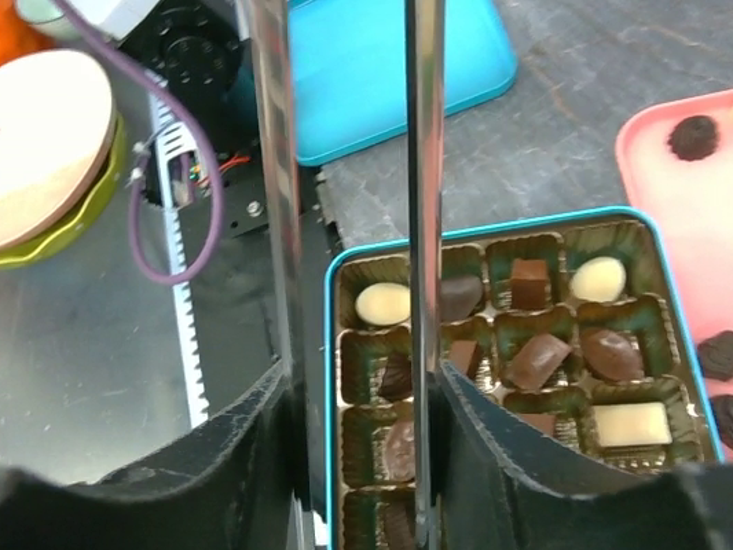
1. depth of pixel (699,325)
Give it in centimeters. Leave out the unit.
29.8
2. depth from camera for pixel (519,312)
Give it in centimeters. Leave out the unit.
30.7
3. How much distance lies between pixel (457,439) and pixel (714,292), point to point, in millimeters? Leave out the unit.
280
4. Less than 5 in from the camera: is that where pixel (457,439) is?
Yes
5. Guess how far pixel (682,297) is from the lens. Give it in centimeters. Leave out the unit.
30.7
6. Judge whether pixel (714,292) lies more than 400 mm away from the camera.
No
